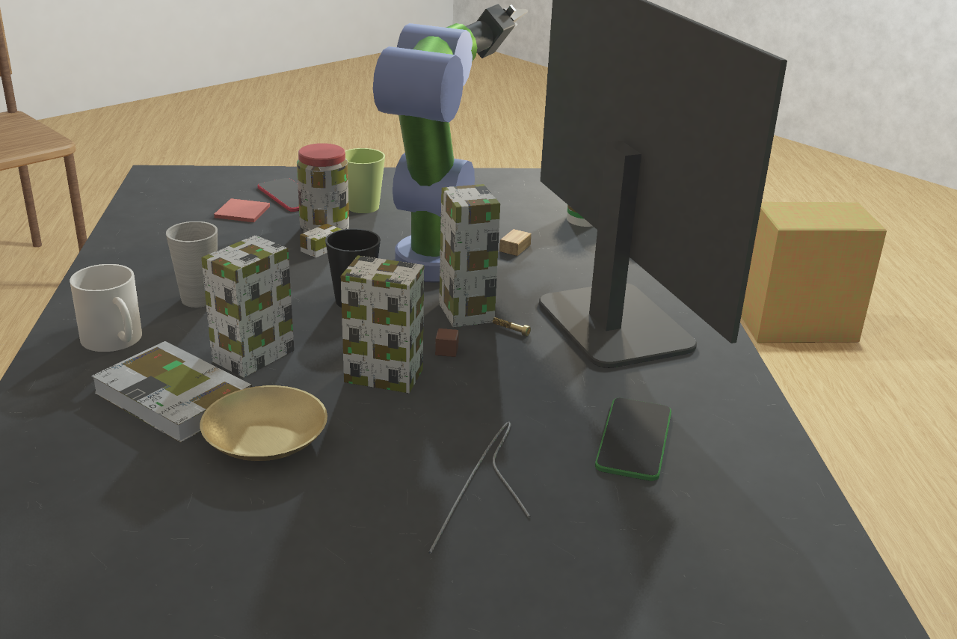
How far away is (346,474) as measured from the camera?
1.216 meters

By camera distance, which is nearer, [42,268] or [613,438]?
[613,438]

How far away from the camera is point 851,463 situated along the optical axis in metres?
2.551

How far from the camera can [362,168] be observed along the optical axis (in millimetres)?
1838

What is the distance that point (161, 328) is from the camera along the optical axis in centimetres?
149.8

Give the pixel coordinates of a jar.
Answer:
[322, 186]

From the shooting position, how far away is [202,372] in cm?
135.0

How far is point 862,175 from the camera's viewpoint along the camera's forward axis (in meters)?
4.335

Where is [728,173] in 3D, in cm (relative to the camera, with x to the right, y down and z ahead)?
(29.4, -17.2, 121.9)

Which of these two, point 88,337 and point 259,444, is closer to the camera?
point 259,444

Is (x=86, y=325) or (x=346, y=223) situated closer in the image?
(x=86, y=325)

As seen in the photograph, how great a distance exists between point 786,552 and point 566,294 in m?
0.606

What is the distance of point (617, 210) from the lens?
143.0 cm

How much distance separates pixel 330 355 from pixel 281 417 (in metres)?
0.169

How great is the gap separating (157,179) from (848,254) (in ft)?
6.280

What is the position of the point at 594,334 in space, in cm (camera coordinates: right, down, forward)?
(16.8, 2.2, 150.8)

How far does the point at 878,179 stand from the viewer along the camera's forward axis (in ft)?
14.092

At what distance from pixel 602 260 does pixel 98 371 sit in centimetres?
71.4
